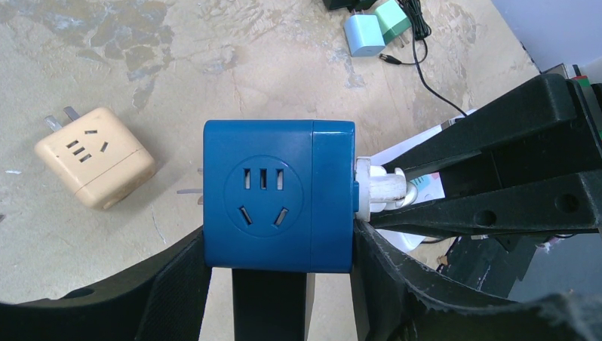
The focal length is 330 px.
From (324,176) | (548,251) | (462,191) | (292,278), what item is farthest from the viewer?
(548,251)

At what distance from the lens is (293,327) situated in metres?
0.147

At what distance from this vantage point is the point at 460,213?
15.8cm

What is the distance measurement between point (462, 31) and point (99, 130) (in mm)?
530

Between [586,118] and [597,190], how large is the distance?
0.029 metres

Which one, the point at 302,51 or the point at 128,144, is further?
the point at 302,51

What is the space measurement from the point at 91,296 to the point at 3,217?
25.7 centimetres

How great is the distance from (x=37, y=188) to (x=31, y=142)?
3.9 centimetres

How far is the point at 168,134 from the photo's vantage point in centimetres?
30.8

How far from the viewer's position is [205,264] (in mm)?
125

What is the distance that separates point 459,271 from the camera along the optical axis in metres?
0.419

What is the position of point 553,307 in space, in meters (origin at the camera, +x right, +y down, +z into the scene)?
(0.031, 0.017, 0.039)

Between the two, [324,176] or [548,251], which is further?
[548,251]

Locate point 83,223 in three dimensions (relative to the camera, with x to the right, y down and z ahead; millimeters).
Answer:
(-181, 44, 268)

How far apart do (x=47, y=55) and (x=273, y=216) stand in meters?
0.287

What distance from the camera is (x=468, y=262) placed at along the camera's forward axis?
1.398 feet

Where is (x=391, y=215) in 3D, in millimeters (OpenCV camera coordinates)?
(49, 24, 174)

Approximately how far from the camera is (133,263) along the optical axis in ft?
0.910

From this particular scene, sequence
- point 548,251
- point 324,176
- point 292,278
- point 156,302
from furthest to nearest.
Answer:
point 548,251 > point 292,278 > point 324,176 > point 156,302

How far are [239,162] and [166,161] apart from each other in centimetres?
20.8

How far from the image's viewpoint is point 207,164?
0.124m

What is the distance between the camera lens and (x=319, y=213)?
0.391 feet

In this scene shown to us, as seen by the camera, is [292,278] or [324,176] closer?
[324,176]
